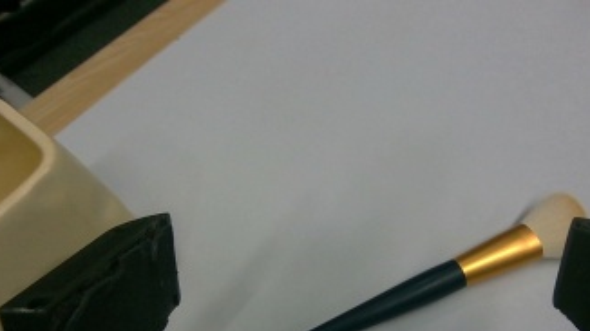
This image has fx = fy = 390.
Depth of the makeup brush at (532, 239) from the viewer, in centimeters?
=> approx. 21.0 centimeters
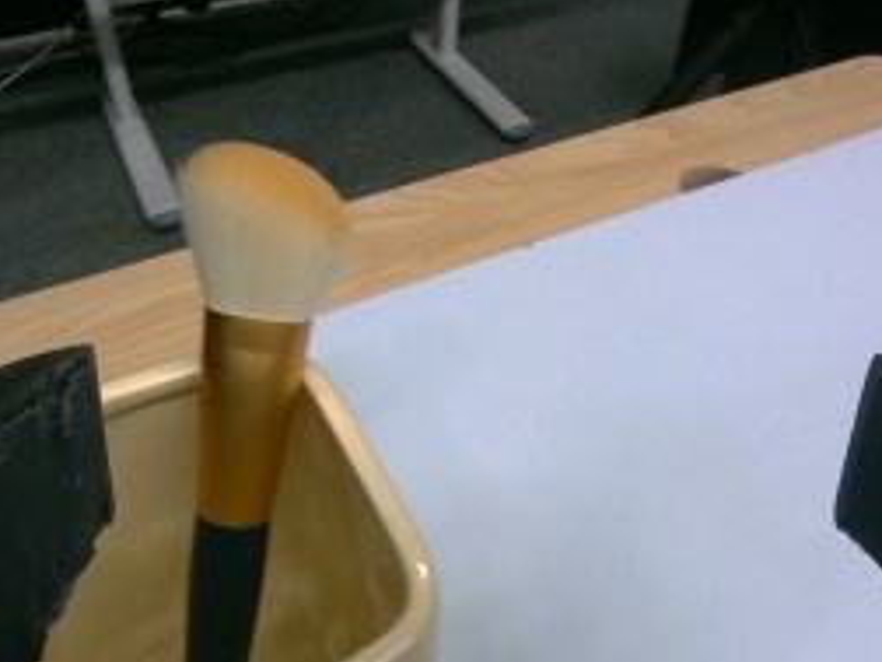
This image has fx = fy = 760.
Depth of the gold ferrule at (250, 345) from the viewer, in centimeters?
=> approx. 15.3 centimeters
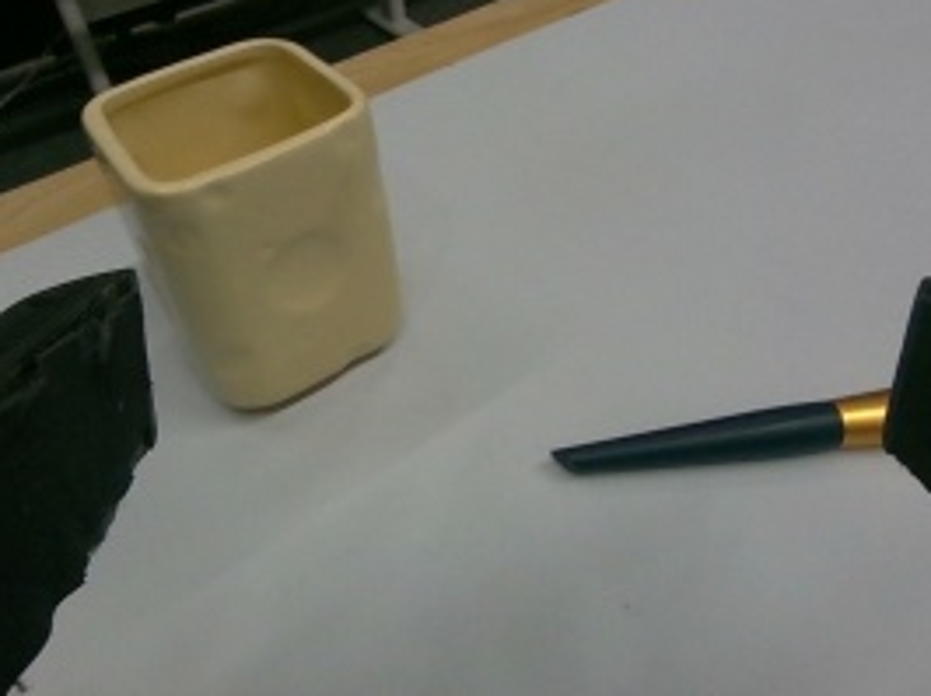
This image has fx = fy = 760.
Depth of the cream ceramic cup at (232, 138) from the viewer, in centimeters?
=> approx. 30.8 centimeters
